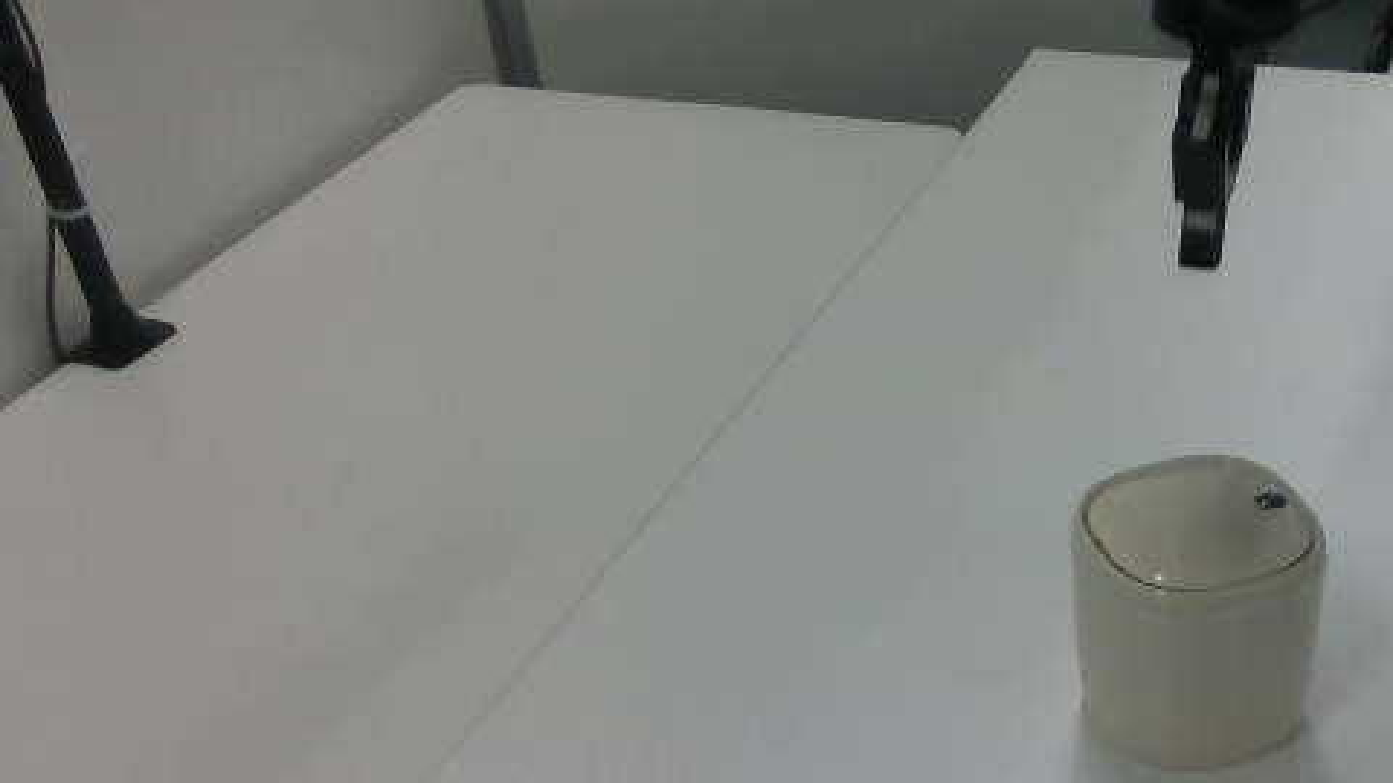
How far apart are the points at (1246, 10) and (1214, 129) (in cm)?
6.0
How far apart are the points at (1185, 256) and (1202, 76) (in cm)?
11.2
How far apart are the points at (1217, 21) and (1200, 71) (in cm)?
2.6
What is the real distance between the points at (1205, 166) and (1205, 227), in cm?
5.6
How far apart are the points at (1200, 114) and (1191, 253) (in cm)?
9.7
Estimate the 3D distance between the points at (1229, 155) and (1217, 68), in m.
0.055
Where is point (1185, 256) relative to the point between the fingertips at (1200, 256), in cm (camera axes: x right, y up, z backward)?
-0.9, -0.1, 0.6
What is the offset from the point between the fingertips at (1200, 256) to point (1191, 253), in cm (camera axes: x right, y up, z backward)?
-0.7, 0.0, 1.3
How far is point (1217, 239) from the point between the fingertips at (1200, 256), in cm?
1.8
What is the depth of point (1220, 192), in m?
0.923
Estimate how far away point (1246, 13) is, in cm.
87.7
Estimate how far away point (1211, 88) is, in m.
0.894
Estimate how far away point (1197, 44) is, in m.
0.889
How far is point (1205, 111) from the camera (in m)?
0.889
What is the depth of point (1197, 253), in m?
0.965
